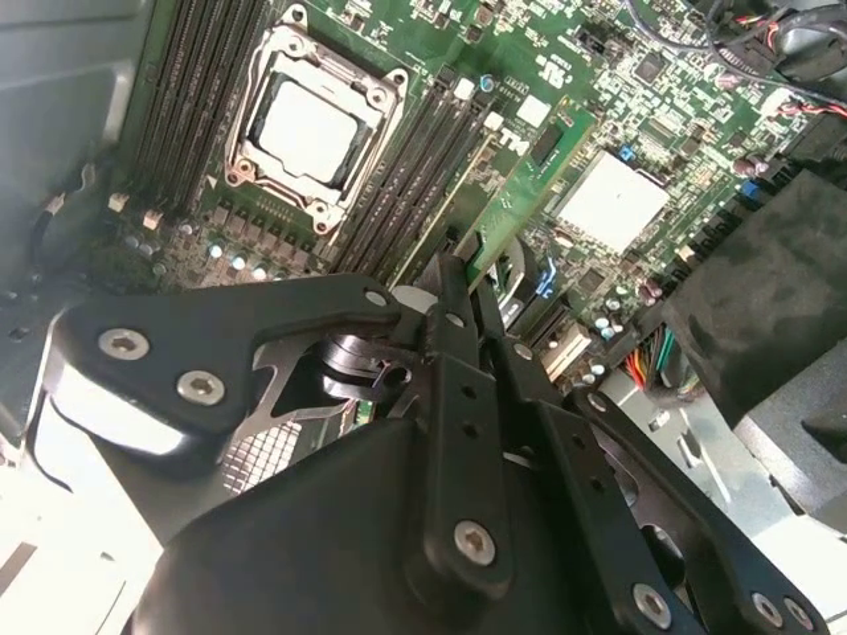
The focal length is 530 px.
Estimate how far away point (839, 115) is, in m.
0.248
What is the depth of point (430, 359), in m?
0.106
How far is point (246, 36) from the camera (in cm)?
25.4
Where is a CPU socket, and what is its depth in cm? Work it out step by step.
Position in the image: (315, 125)
Endpoints: (270, 192), (344, 57)
Apparent size = √((344 - 270)² + (192 - 57)²) = 154 px
Physical size ≈ 8.3 cm
Distance from the camera = focal length × physical size / apparent size = 530 × 8.3 / 154 = 28.6 cm
